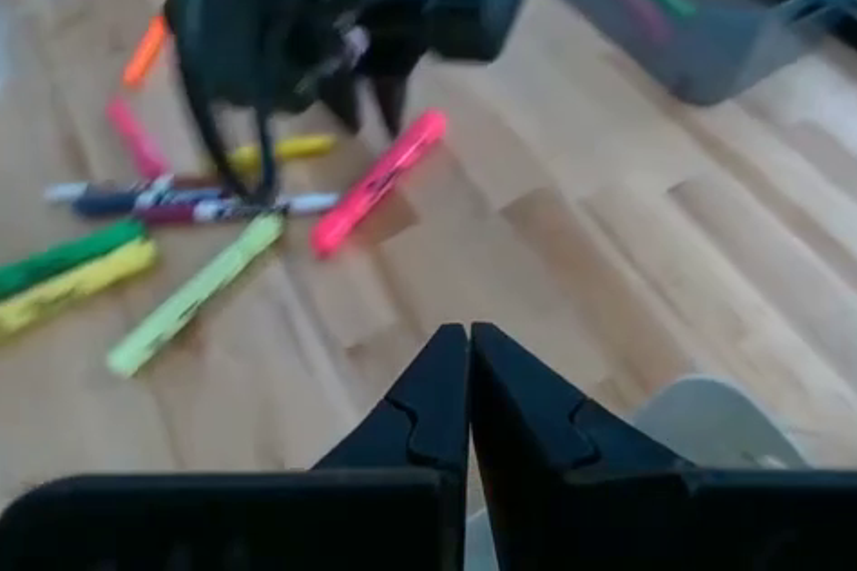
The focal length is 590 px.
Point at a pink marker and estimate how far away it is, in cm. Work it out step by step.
Location: (424, 133)
Edge pixels: (314, 249), (441, 114)
Apparent size = √((441 − 314)² + (249 − 114)²) = 185 px
Physical size ≈ 12.2 cm
Distance from the camera = focal length × physical size / apparent size = 590 × 12.2 / 185 = 38.9 cm
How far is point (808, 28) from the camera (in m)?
0.37
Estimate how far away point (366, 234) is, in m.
0.36
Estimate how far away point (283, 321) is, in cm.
33.8
